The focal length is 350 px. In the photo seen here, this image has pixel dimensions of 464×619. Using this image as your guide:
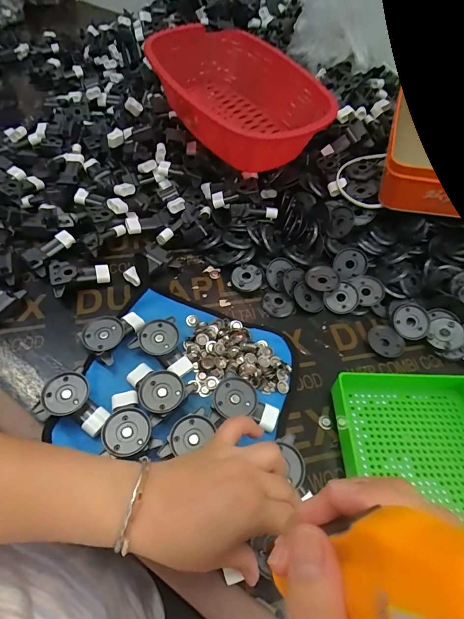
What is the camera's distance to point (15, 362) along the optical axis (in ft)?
1.251

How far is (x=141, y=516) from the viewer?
222mm

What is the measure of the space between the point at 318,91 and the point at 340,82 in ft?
0.302

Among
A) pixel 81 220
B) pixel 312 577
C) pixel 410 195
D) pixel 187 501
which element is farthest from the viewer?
pixel 81 220

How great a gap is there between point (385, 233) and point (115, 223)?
0.359 m

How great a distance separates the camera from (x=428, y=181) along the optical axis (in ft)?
1.298

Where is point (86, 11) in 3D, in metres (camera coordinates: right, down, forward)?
(-0.316, -0.646, 0.768)

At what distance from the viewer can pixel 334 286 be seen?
45.2 centimetres

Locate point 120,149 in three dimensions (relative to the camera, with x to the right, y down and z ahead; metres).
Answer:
(-0.172, -0.247, 0.548)

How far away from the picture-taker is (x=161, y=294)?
44.1 centimetres

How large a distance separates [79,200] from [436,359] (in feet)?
1.695

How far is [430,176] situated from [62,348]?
0.450 m

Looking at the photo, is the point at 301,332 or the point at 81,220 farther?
the point at 81,220

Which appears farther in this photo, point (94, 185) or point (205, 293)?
point (94, 185)

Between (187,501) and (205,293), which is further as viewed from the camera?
(205,293)

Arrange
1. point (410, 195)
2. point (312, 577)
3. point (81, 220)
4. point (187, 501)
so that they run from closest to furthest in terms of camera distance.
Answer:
point (312, 577) → point (187, 501) → point (410, 195) → point (81, 220)

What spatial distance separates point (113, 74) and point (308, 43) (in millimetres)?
393

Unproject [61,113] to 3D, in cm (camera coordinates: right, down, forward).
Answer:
(-29.7, -34.1, 61.7)

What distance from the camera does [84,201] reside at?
1.684ft

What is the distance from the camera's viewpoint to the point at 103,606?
280 millimetres

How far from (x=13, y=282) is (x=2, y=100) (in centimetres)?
45.4

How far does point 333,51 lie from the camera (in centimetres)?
56.5

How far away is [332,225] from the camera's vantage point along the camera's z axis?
0.479m
